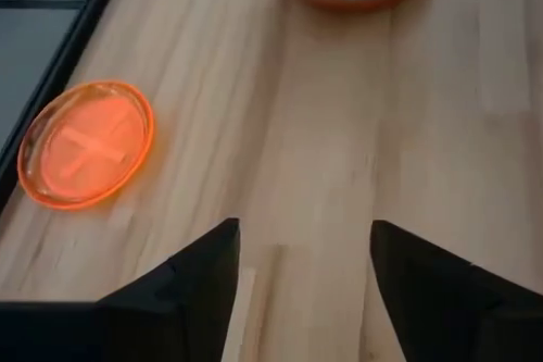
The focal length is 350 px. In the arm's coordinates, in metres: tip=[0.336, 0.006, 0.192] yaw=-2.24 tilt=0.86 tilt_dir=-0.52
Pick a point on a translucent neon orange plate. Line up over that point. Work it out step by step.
Translucent neon orange plate: pixel (89, 135)
Where the gripper would land: (333, 318)
Offset right in the image: about -0.259 m
Offset up in the image: about 0.195 m
Image right, in the arm's axes = (cos(yaw), sin(yaw)) = (cos(-2.24), sin(-2.24)) = (-0.620, -0.784)
Image up, in the arm's axes = (-sin(yaw), cos(yaw)) = (0.784, -0.620)
Move = offset right * image right + offset up * image up = -0.259 * (-0.620, -0.784) + 0.195 * (0.784, -0.620) = (0.313, 0.082) m
New position = tip + move = (0.336, 0.006) + (0.313, 0.082) = (0.649, 0.088) m
Distance to move = sqrt(0.313^2 + 0.082^2) = 0.324 m
Lined up before the move (within 0.02 m)? 0.324 >= 0.02, so no
